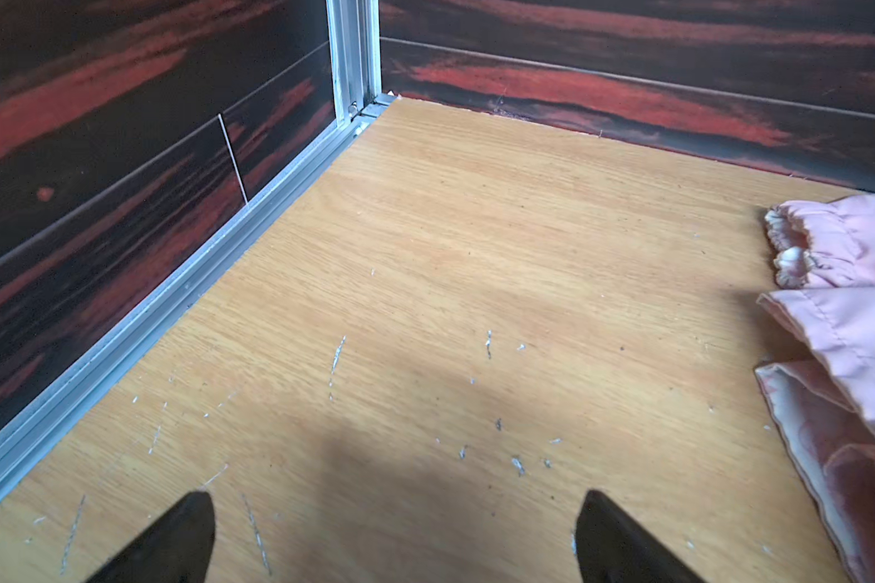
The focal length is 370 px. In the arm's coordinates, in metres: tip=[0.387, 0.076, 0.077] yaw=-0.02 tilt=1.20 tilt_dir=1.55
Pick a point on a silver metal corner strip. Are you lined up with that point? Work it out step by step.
Silver metal corner strip: pixel (71, 393)
Spot straight below the gripper: (388, 572)
Offset right in the picture: about -0.207 m
Offset up in the picture: about 0.101 m
Picture right, in the arm's axes = (cos(yaw), sin(yaw)) = (cos(-0.02), sin(-0.02)) = (1.000, -0.020)
Picture up, in the arm's axes = (-sin(yaw), cos(yaw)) = (0.020, 1.000)
Move = offset right * picture right + offset up * picture up = -0.207 * (1.000, -0.020) + 0.101 * (0.020, 1.000) = (-0.205, 0.105) m
Goal = tip + move = (0.387, 0.076) + (-0.205, 0.105) = (0.182, 0.181) m
Length of the move = sqrt((-0.205)^2 + 0.105^2) = 0.230 m
Lined up (within 0.02 m)? 0.230 >= 0.02, so no
